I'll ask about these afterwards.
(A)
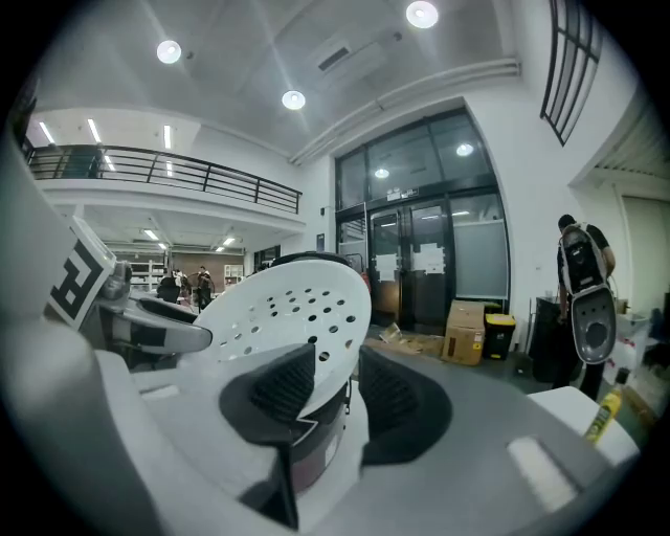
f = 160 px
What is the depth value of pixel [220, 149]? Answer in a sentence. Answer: Pixel [220, 149] sits about 2.7 m away.
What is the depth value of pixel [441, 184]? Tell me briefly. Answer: 2.3 m, roughly.
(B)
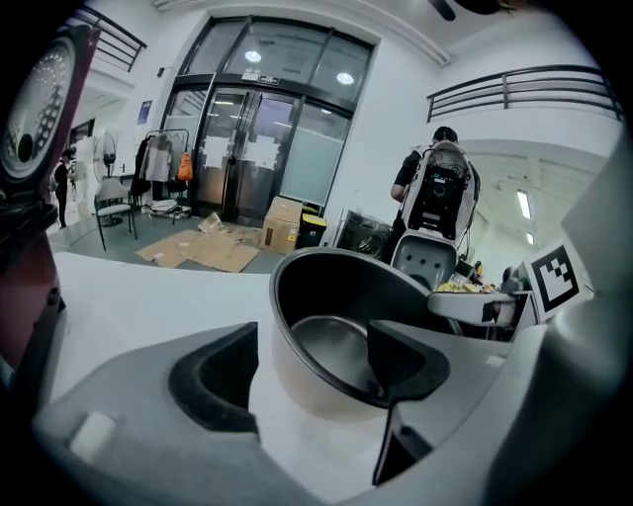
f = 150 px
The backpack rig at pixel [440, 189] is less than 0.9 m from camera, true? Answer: yes
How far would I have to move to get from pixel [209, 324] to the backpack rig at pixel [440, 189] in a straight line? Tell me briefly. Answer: About 1.0 m apart.
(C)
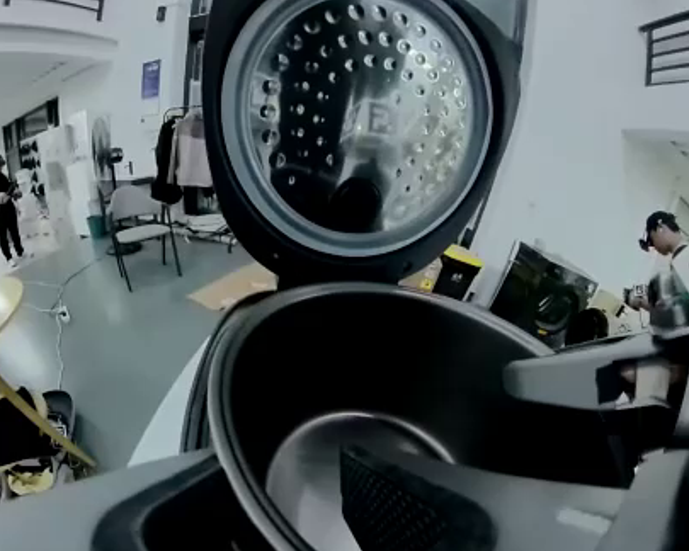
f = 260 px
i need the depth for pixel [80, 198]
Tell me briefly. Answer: About 2.2 m from the camera.
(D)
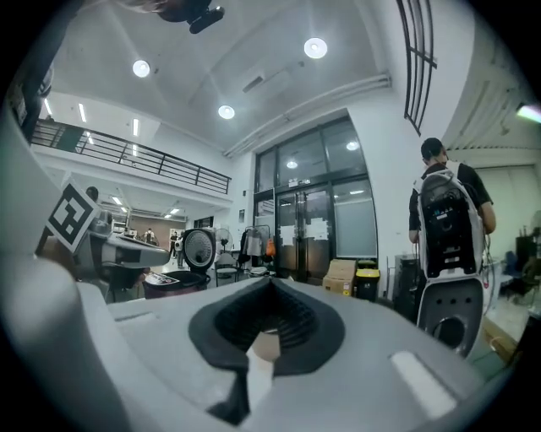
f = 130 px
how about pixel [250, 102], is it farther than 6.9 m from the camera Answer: no
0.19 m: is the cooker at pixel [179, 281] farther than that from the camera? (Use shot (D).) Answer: yes
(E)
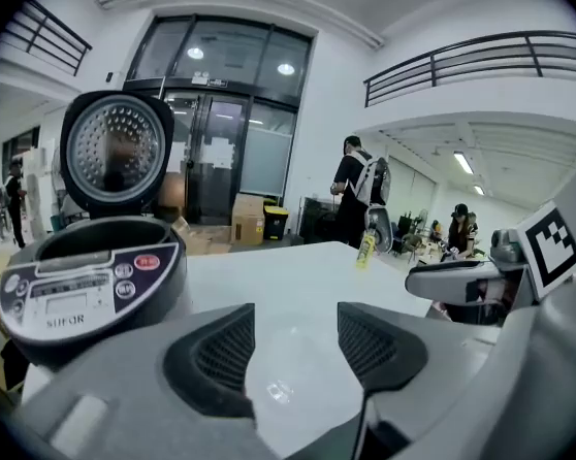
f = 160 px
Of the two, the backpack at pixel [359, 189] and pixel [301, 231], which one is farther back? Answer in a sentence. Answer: That's pixel [301, 231].
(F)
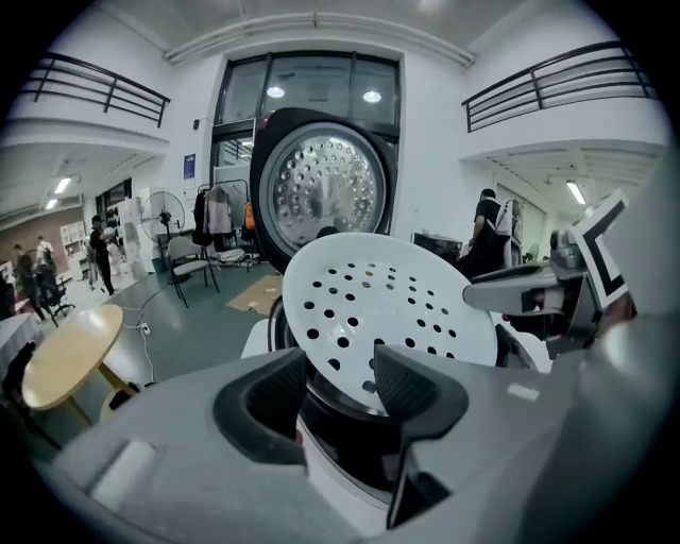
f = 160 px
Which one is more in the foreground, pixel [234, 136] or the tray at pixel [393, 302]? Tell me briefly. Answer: Going with the tray at pixel [393, 302].
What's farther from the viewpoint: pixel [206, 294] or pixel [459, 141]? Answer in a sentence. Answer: Pixel [459, 141] sits farther back.
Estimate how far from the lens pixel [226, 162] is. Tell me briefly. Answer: 2.3 m.
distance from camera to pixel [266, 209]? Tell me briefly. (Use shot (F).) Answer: Around 0.2 m.
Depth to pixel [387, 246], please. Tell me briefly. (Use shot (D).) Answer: 1.8 m.
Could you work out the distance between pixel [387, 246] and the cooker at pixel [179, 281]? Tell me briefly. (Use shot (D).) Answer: About 2.8 m.
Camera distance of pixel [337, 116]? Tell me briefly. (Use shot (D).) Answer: Close to 2.8 m.
